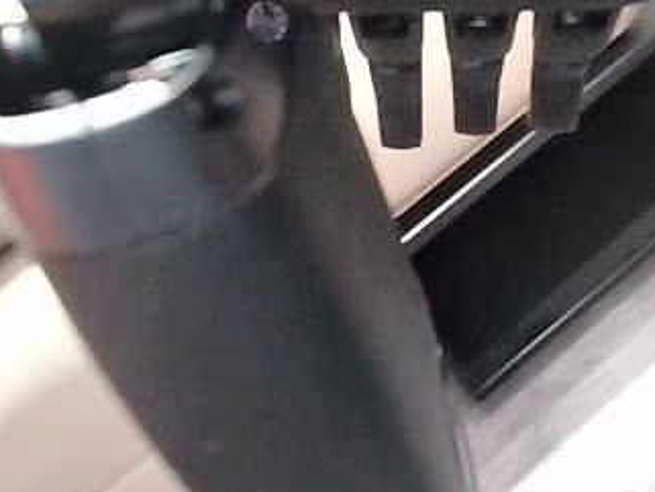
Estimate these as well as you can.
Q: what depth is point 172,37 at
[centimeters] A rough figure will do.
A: 6 centimeters
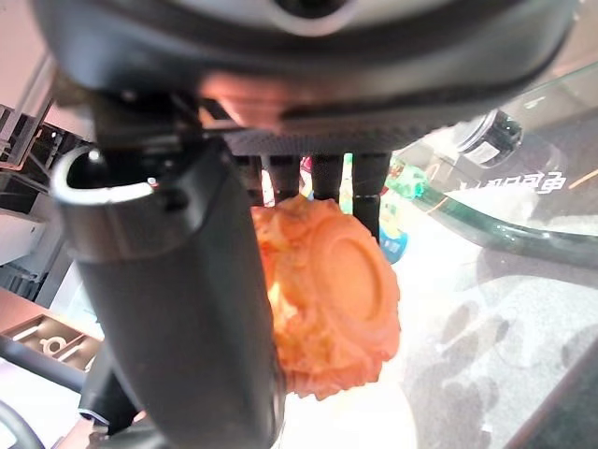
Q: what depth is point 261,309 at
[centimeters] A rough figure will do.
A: 7 centimeters
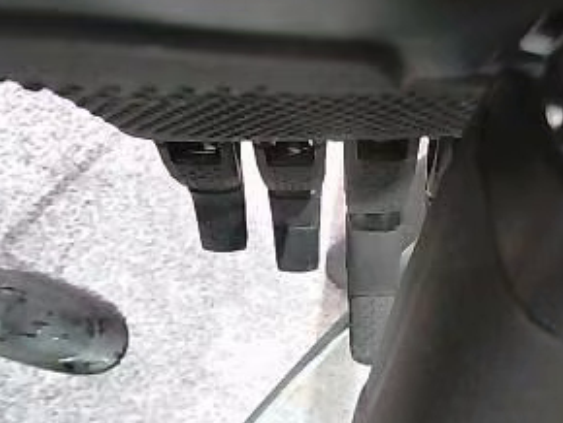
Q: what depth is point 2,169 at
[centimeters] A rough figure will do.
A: 50 centimeters
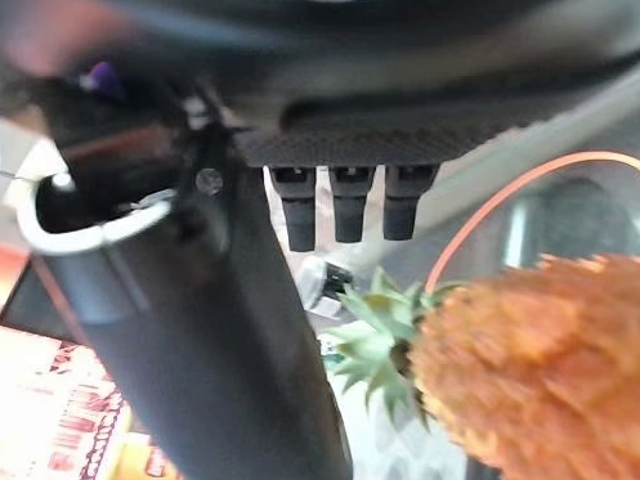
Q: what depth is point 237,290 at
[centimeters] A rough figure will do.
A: 6 centimeters
